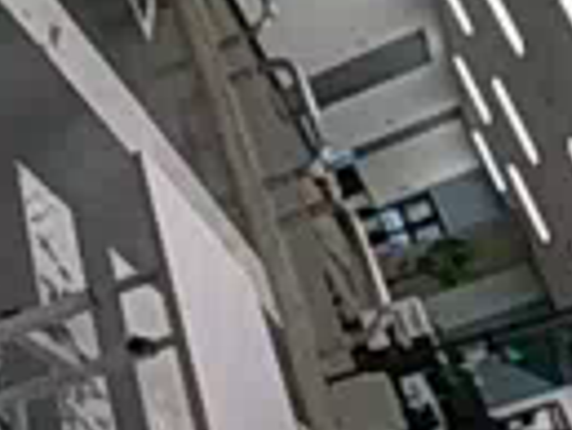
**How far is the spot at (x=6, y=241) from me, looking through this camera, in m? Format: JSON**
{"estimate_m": 2.7}

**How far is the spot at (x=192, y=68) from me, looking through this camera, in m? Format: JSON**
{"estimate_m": 7.4}

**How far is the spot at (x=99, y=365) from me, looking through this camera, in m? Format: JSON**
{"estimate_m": 1.9}

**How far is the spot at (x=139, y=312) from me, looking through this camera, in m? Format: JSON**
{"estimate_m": 3.7}

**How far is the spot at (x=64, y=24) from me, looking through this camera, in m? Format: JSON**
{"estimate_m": 4.3}

